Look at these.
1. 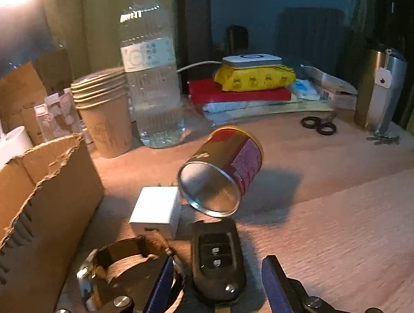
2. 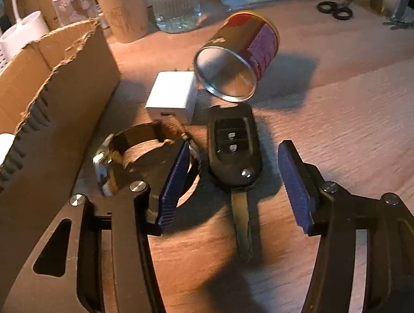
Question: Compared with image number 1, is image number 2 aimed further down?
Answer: Yes.

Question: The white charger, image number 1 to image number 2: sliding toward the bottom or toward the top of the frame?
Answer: Toward the top.

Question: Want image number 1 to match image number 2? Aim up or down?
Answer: Down.

